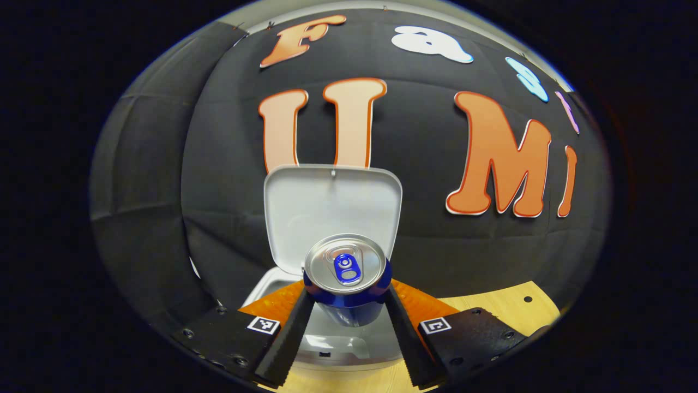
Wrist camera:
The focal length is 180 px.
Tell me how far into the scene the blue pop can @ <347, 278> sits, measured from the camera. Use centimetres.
10.2 cm
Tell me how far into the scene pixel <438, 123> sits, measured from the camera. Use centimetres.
27.8 cm
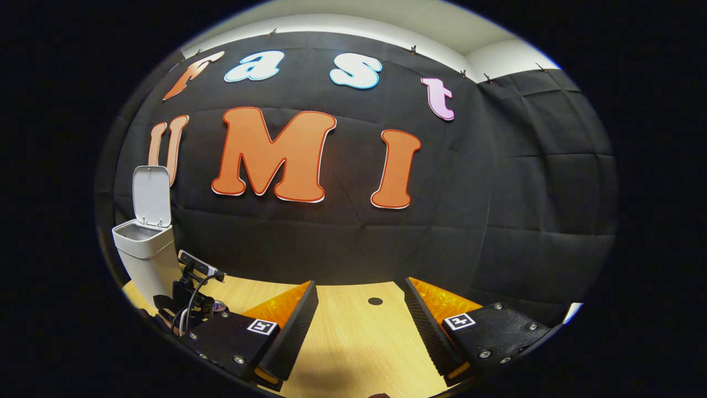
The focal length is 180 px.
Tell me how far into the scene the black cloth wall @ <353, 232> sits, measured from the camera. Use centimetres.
59.8 cm
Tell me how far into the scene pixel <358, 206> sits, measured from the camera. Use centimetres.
58.1 cm
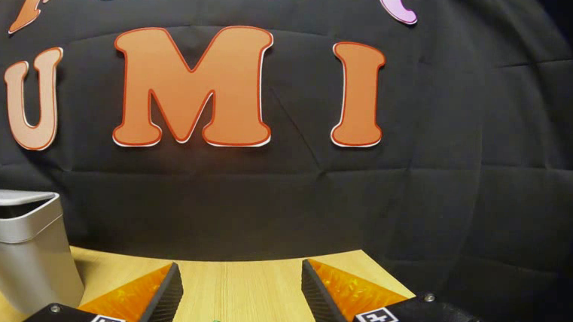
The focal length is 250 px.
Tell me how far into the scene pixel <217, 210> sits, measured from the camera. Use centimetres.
56.3 cm
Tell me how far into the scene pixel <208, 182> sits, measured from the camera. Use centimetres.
53.8 cm
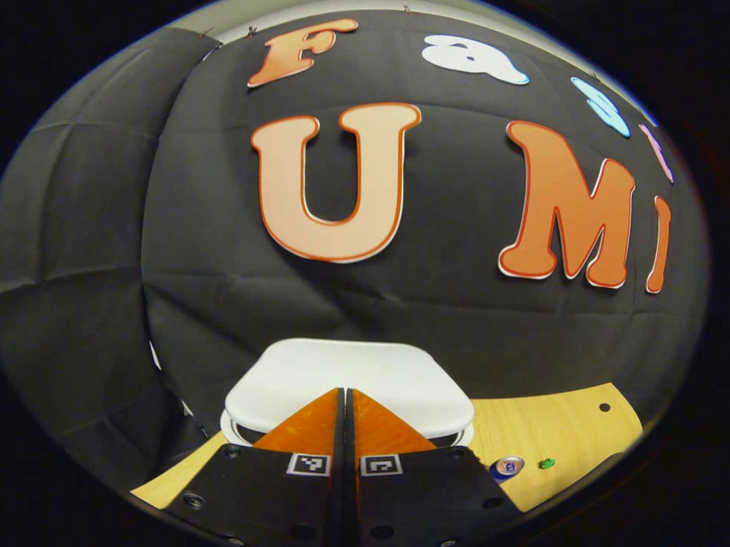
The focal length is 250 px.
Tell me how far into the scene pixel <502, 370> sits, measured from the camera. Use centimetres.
46.6 cm
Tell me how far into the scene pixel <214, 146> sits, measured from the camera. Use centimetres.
45.0 cm
